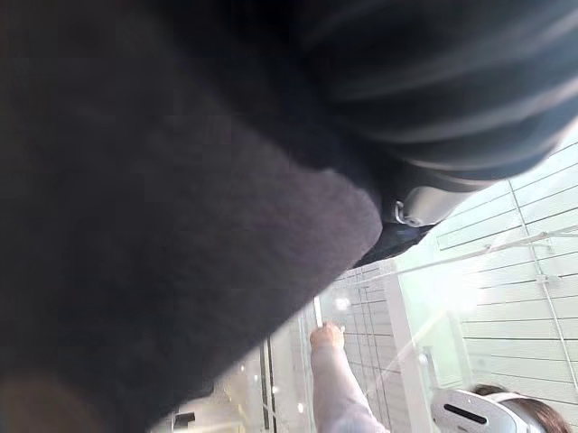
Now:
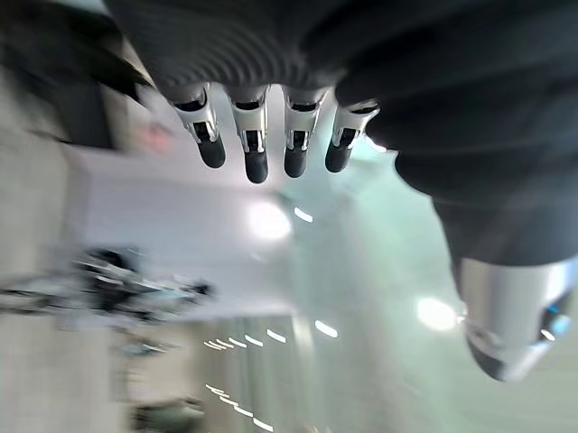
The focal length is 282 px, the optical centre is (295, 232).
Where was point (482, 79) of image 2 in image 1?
on the gripper
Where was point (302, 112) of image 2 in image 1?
moved
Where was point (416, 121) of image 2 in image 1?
on the gripper
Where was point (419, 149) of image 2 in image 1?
on the gripper
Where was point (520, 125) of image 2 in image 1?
on the gripper
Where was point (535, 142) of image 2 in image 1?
on the gripper
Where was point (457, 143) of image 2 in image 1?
on the gripper
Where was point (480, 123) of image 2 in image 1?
on the gripper
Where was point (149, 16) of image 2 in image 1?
on the gripper
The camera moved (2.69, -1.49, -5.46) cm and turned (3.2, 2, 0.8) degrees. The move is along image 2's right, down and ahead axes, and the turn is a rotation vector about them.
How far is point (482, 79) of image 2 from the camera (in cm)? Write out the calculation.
Match in image 1: it moves with the camera, so can't triangulate
Depth ≈ 5.2 cm
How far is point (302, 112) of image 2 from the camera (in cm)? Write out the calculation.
Match in image 1: it moved, so can't triangulate
Depth ≈ 13.2 cm
